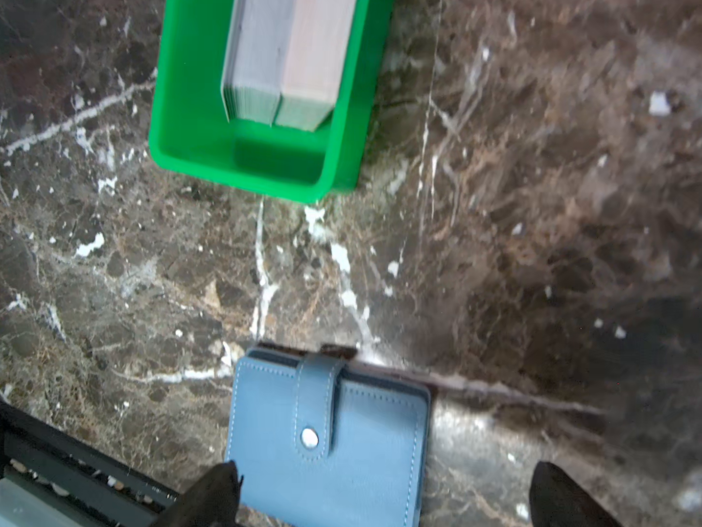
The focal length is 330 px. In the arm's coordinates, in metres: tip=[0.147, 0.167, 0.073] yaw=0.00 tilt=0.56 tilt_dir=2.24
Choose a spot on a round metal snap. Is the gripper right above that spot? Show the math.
Round metal snap: pixel (308, 436)
Going straight down, the gripper lands at: (422, 412)
Gap right in the image ≈ -0.054 m
Gap up in the image ≈ -0.016 m
Image right, in the arm's axes = (cos(yaw), sin(yaw)) = (cos(0.00), sin(0.00)) = (1.000, 0.000)
Image up, in the arm's axes = (-sin(yaw), cos(yaw)) = (0.000, 1.000)
Move = gap right × image right + gap up × image up = -0.054 × (1.000, 0.000) + (-0.016) × (0.000, 1.000) = (-0.054, -0.016) m
Target = tip + move = (0.147, 0.167) + (-0.054, -0.016) = (0.093, 0.151) m
Distance to move = √((-0.054)² + (-0.016)²) = 0.056 m
Lined up (within 0.02 m)? 0.056 ≥ 0.02, so no
